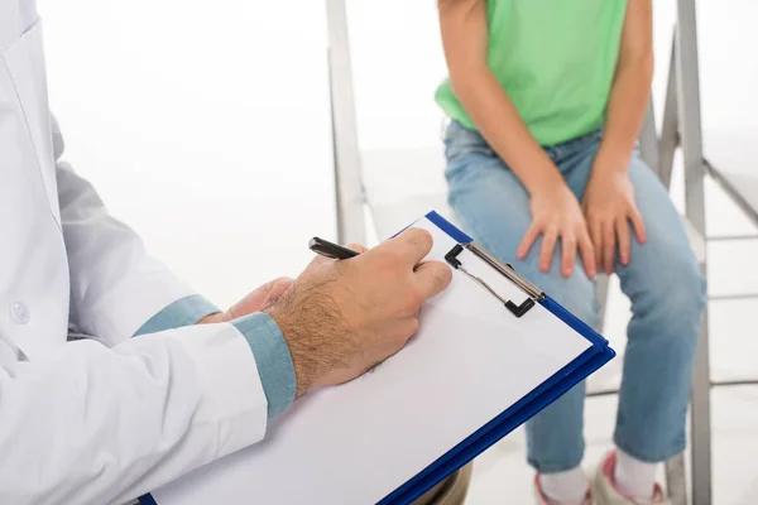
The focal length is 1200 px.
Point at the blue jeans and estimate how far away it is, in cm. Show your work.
Position in the image: (642, 282)
Edges: (455, 123), (680, 451)
Apparent size = √((680 − 455)² + (451 − 123)²) = 398 px
True size ≈ 57.1 cm
Depth = focal length × true size ÷ apparent size = 1200 × 57.1 ÷ 398 = 172.2 cm
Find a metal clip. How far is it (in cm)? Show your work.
Position in the image: (503, 270)
Edges: (452, 248), (536, 302)
Apparent size = √((536 − 452)² + (302 − 248)²) = 100 px
True size ≈ 10.7 cm
Depth = focal length × true size ÷ apparent size = 1200 × 10.7 ÷ 100 = 128.4 cm
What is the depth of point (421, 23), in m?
2.25
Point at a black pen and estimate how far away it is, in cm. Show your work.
Position in the image: (331, 249)
Edges: (308, 243), (356, 255)
Apparent size = √((356 − 308)² + (255 − 243)²) = 49 px
True size ≈ 5.2 cm
Depth = focal length × true size ÷ apparent size = 1200 × 5.2 ÷ 49 = 127.3 cm
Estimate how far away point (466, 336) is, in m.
1.26
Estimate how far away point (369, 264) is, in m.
1.24
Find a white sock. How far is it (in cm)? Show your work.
Position in the image: (634, 476)
Edges: (617, 451), (652, 496)
Apparent size = √((652 − 617)² + (496 − 451)²) = 57 px
True size ≈ 8.8 cm
Depth = focal length × true size ÷ apparent size = 1200 × 8.8 ÷ 57 = 185.3 cm
